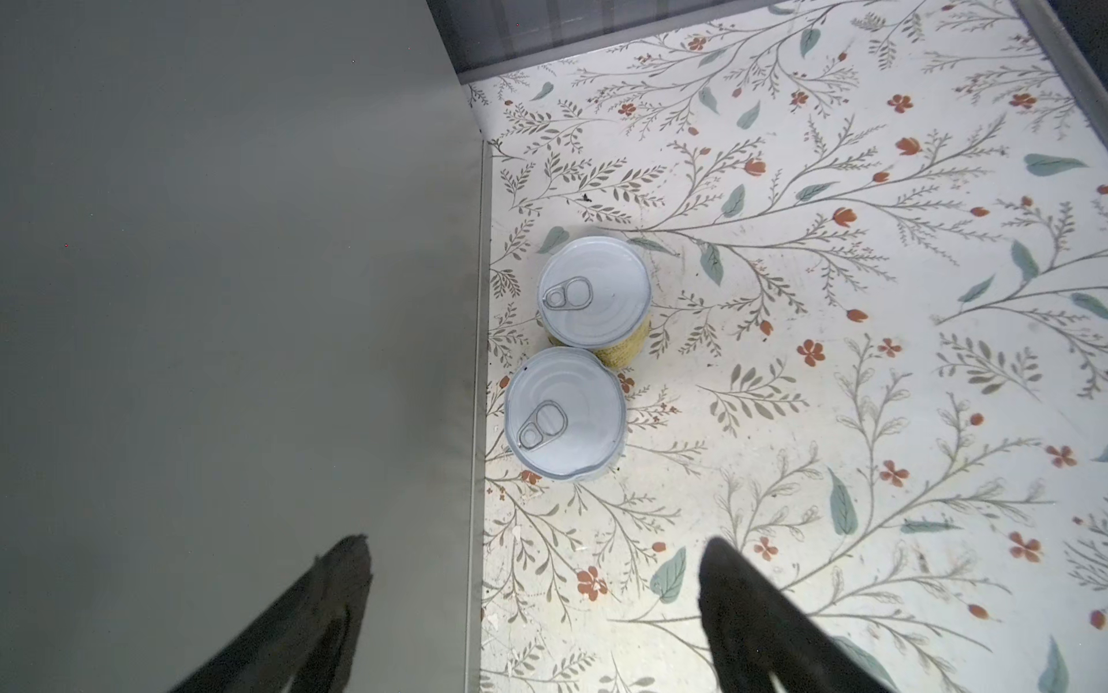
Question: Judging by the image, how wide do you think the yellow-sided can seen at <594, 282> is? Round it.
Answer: 8 centimeters

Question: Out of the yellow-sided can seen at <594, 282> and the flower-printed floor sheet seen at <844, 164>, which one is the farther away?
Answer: The flower-printed floor sheet

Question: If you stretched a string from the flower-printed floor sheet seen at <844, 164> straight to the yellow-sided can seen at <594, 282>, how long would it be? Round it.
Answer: 23 centimeters

